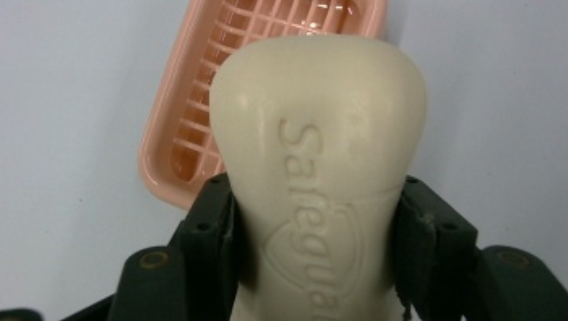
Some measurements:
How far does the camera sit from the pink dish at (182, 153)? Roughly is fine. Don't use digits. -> one hundred sixty-six millimetres
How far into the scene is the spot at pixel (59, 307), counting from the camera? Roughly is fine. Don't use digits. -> two hundred one millimetres
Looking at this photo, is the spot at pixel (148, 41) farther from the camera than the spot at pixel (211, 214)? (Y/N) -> Y
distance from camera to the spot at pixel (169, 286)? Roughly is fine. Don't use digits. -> sixty millimetres
